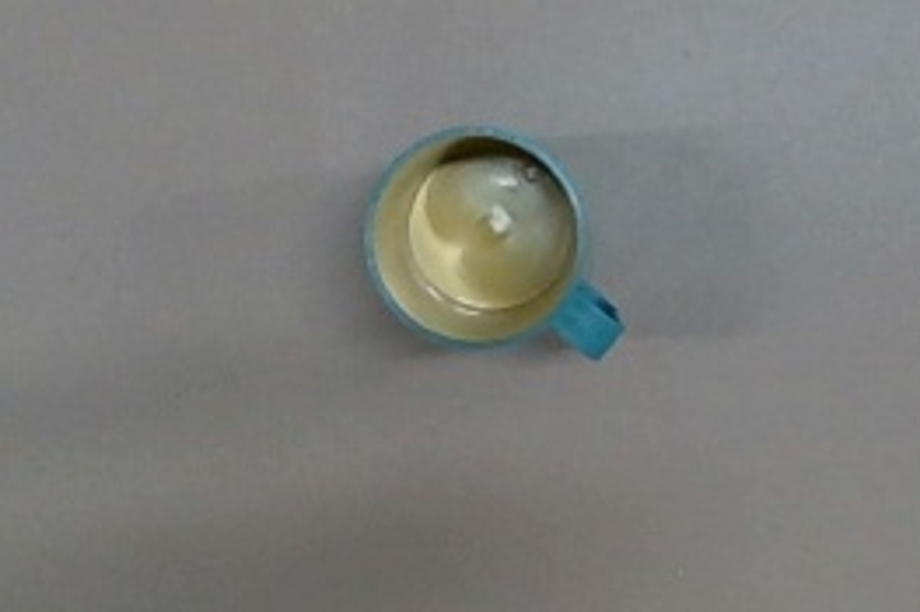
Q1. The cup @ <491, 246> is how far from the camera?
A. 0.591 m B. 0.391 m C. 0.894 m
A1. A. 0.591 m

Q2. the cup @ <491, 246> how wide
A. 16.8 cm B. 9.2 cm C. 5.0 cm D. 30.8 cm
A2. B. 9.2 cm

